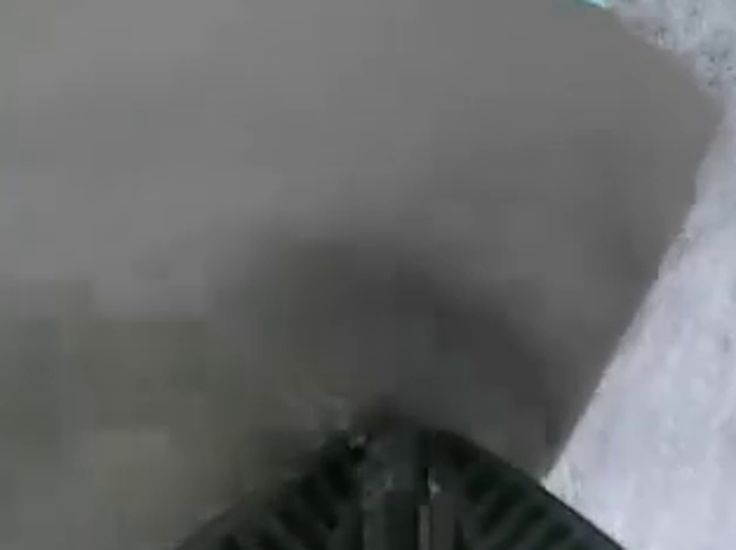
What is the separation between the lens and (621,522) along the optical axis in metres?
0.209

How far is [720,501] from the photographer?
0.696ft

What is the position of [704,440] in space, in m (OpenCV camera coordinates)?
(0.068, 0.034, 0.210)

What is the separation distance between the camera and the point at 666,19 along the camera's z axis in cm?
19.6

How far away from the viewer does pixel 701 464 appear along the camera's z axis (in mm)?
210

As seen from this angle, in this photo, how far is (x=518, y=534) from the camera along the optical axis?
111mm

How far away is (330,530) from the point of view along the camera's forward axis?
114mm

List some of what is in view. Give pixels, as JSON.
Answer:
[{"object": "dark shirt", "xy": [142, 95]}]

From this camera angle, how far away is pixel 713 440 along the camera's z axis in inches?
8.28

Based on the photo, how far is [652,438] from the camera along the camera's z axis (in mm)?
208
